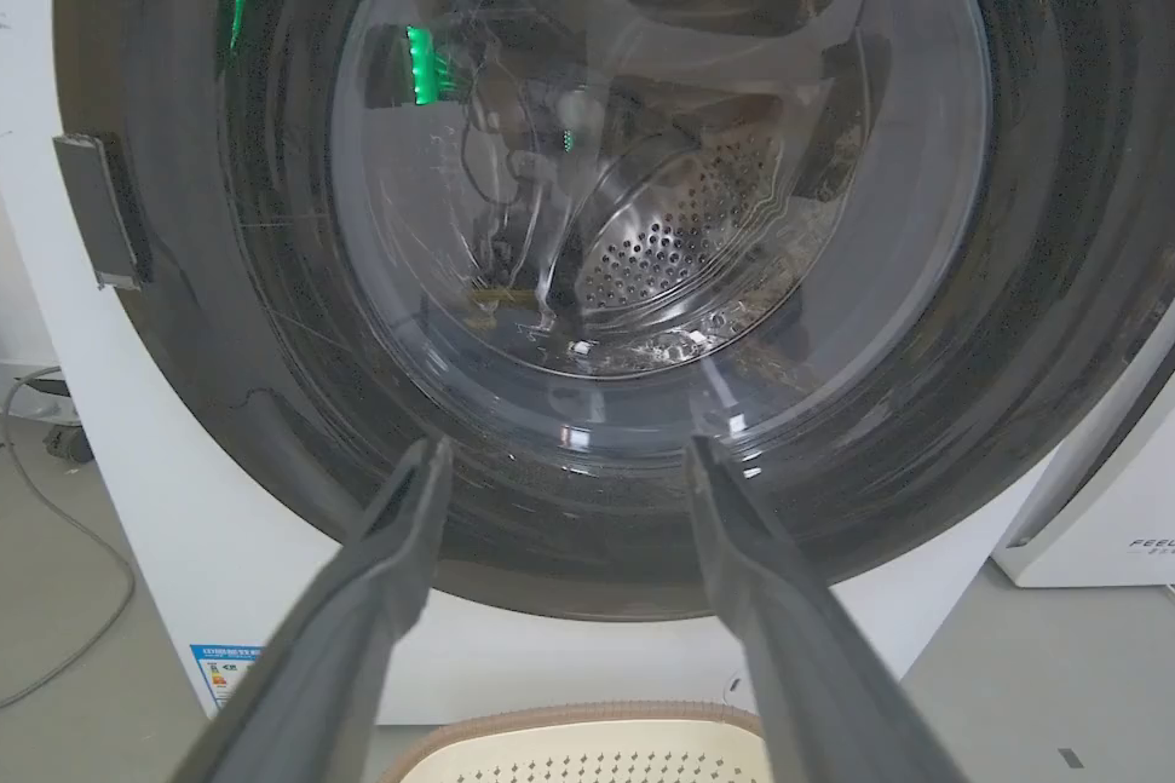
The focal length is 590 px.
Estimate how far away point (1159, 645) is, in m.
0.69
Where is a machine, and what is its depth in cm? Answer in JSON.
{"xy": [570, 234], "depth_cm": 31.9}
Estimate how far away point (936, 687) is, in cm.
62.0
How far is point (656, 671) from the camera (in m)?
0.48
